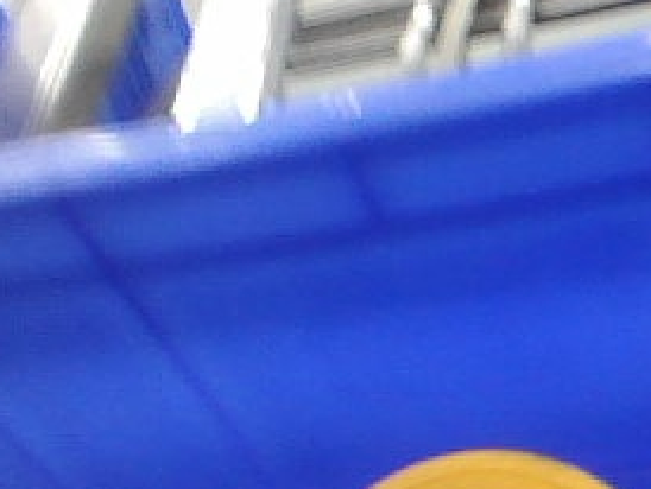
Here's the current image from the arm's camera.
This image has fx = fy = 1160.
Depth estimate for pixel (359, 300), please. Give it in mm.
286 mm.
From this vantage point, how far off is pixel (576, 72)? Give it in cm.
23.4 cm.
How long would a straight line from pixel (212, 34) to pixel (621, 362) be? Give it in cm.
34.3 cm.
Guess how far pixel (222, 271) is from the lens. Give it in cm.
28.3 cm.
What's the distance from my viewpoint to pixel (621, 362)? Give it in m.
0.294 m.
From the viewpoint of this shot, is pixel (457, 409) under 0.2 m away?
No.
